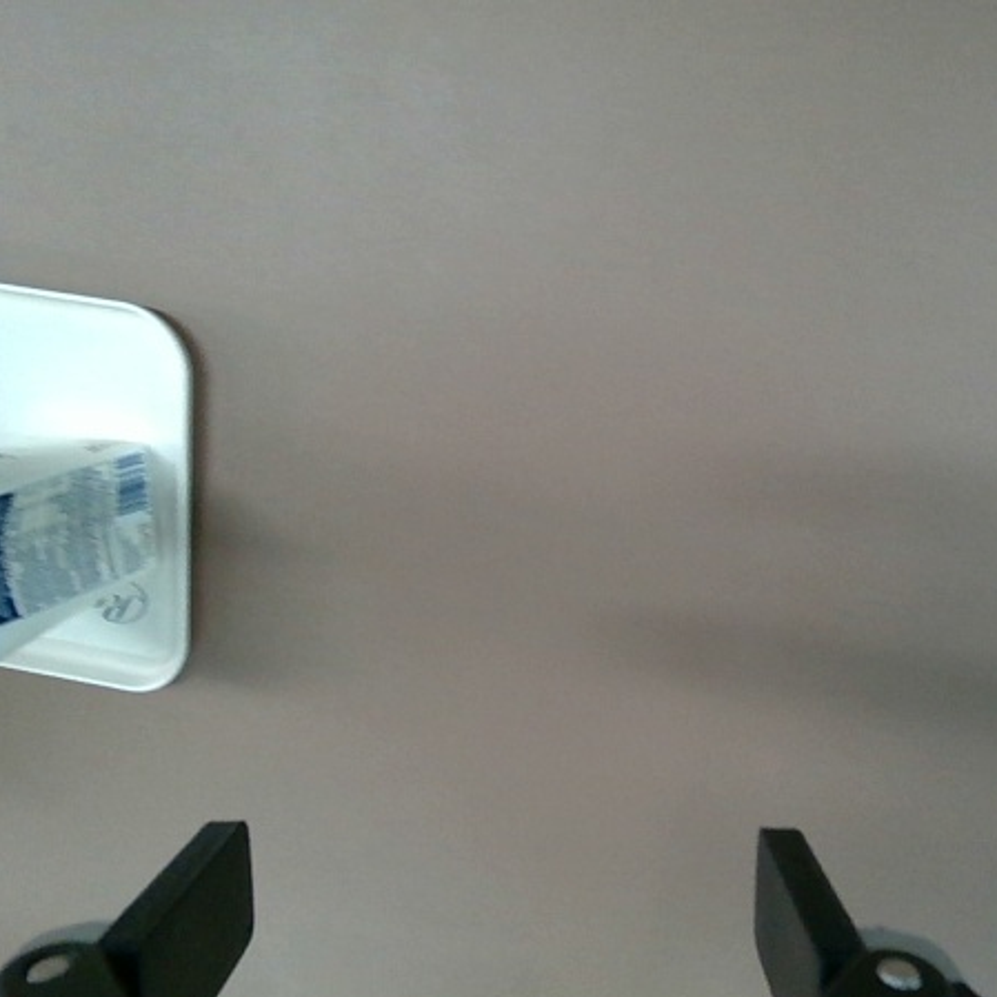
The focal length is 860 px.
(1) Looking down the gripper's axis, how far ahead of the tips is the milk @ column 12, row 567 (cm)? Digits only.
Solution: 22.7
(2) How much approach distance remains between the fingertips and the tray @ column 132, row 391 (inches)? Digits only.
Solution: 12.0
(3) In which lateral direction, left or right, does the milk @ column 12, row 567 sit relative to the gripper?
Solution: left
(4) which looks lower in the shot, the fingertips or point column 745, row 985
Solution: point column 745, row 985
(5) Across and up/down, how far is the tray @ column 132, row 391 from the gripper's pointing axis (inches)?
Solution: 8.6 to the left, 4.0 up
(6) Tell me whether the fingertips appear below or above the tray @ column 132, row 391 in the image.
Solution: below
